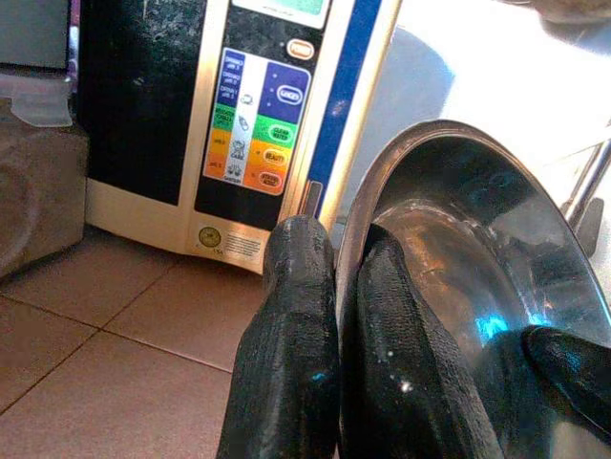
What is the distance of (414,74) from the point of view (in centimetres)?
42.7

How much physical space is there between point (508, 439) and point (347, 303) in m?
0.133

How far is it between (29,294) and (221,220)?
14.6 centimetres

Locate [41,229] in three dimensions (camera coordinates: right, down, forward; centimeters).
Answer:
(-19.3, 0.0, 27.4)

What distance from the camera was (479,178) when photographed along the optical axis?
0.167m

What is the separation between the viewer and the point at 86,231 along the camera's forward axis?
1.166 feet

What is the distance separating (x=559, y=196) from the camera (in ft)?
1.468

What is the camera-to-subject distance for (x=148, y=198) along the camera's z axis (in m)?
0.322

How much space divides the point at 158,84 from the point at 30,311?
0.606 ft

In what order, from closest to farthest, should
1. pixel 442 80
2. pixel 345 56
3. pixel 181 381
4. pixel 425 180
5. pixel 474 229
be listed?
pixel 425 180
pixel 474 229
pixel 181 381
pixel 345 56
pixel 442 80

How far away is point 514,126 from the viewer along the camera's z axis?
1.419ft

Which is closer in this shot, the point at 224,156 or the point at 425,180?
the point at 425,180

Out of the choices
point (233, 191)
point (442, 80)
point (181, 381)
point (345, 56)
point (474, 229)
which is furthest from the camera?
point (442, 80)

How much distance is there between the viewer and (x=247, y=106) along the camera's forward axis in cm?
29.2

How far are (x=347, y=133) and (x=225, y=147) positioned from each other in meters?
0.096

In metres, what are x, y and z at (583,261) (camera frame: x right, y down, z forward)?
(0.129, 0.015, 0.181)

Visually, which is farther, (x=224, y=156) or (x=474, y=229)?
(x=224, y=156)

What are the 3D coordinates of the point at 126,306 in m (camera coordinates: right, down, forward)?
(-0.139, 0.058, 0.289)

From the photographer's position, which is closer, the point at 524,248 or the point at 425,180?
the point at 425,180

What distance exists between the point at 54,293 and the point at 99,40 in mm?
191

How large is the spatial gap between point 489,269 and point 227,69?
225 mm

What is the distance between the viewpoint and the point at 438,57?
418 mm

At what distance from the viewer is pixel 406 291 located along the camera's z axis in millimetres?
67
